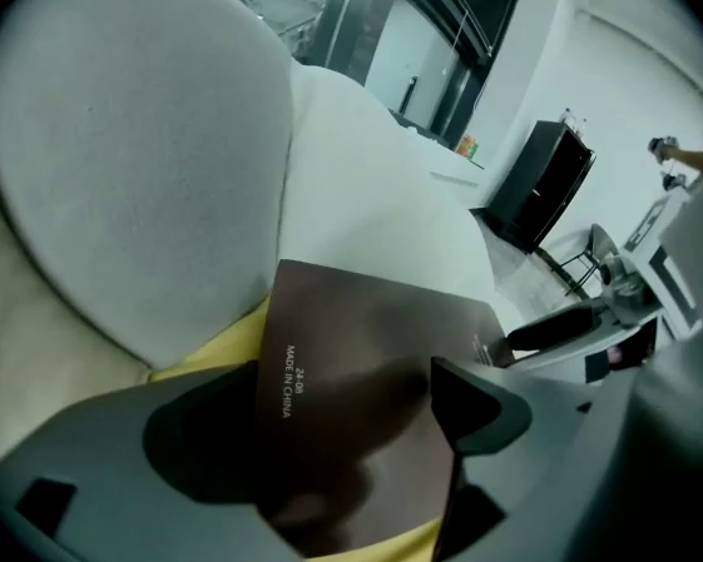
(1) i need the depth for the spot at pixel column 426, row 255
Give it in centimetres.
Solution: 20.1
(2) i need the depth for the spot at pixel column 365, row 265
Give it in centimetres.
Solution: 18.1
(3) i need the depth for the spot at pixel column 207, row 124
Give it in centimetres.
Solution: 7.0
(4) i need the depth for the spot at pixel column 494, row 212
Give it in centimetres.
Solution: 141.9
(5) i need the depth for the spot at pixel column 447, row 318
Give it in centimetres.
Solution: 14.9
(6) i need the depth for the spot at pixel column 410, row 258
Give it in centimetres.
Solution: 19.3
